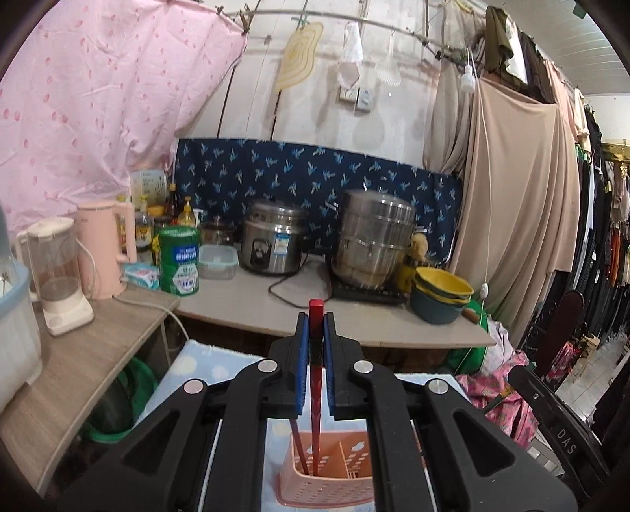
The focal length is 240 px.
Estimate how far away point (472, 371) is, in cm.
77.1
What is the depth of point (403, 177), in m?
1.062
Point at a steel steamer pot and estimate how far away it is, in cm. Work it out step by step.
Pixel: (375, 225)
Opposite edges: (361, 288), (382, 193)
Span in the image = sqrt((382 - 361)**2 + (288 - 193)**2) = 97 px
Actual span ~ 32.8 cm
Depth = focal length * actual span / span in the image = 240 * 32.8 / 97 = 81.2 cm
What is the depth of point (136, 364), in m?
0.529
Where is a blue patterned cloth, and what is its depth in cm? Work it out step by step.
Pixel: (221, 173)
Opposite edges: (307, 250), (324, 147)
Span in the image = sqrt((324 - 307)**2 + (250 - 147)**2) = 104 px
Actual span ~ 49.5 cm
Depth = focal length * actual span / span in the image = 240 * 49.5 / 104 = 114.2 cm
